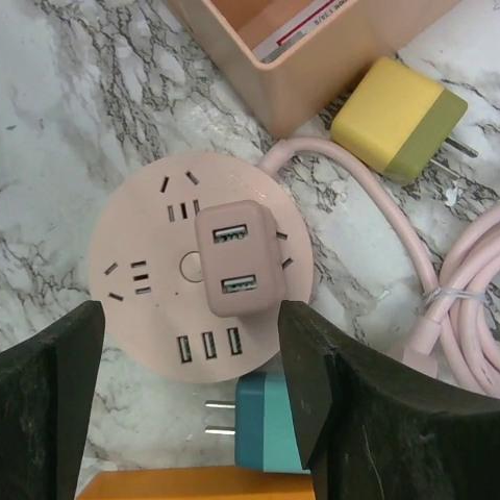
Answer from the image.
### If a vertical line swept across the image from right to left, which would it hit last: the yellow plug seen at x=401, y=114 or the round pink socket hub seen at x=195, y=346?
The round pink socket hub

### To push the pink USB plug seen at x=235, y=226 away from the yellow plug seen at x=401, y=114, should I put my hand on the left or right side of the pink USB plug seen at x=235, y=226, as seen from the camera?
Right

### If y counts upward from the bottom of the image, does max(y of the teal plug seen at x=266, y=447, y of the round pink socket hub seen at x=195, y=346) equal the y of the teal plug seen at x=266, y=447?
No

